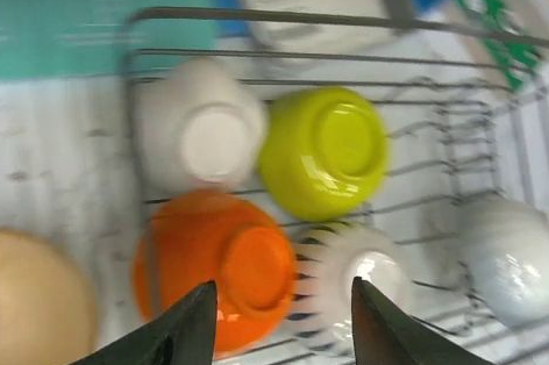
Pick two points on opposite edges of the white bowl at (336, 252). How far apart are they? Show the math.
Physical size ≈ 9.8 cm
Opposite edges: (344, 354), (357, 223)
Size in pixels = √((357 − 344)² + (354 − 223)²) = 132 px
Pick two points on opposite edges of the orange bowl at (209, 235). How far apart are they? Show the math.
Physical size ≈ 10.4 cm
Opposite edges: (157, 211), (280, 319)
Size in pixels = √((280 − 157)² + (319 − 211)²) = 164 px
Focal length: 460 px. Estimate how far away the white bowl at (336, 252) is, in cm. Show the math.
Depth = focal length × physical size ÷ size in pixels = 460 × 9.8 ÷ 132 = 34.2 cm
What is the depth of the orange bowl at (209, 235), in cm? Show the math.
Depth = focal length × physical size ÷ size in pixels = 460 × 10.4 ÷ 164 = 29.2 cm
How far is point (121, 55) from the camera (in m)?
0.332
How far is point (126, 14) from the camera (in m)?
0.335
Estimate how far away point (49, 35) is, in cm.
31.1
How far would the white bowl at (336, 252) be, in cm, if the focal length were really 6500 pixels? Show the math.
Depth = focal length × physical size ÷ size in pixels = 6500 × 9.8 ÷ 132 = 482.6 cm
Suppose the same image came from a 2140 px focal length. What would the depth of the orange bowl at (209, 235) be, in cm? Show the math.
Depth = focal length × physical size ÷ size in pixels = 2140 × 10.4 ÷ 164 = 135.7 cm
